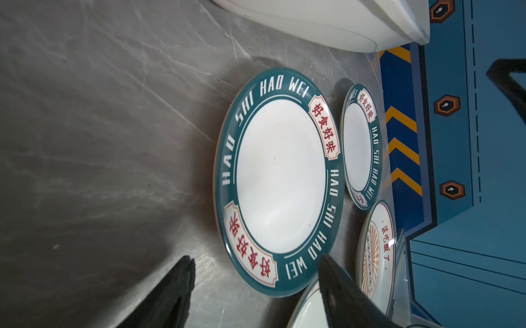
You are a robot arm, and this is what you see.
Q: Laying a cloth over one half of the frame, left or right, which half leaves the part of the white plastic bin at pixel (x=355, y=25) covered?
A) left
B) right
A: B)
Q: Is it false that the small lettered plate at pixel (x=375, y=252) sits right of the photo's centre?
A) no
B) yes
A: A)
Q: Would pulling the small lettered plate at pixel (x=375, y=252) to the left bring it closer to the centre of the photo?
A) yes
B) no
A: A)
